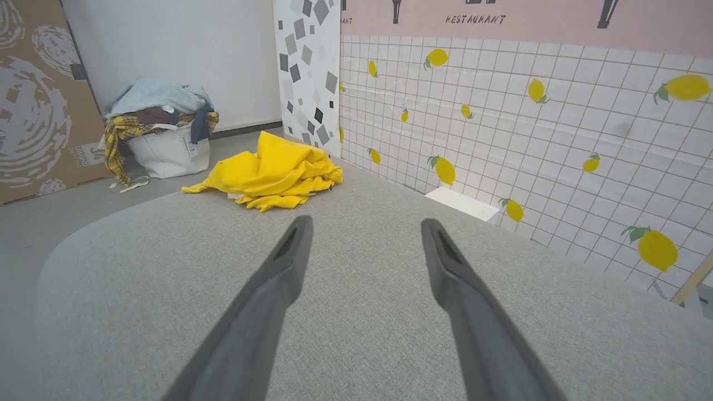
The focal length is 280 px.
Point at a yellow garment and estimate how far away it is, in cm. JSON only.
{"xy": [276, 176], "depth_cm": 40.5}
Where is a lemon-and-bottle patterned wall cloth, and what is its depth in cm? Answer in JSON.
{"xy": [526, 103], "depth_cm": 73.8}
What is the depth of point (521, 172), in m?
0.805
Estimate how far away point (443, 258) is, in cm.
8.8
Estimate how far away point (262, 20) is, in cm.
169.6
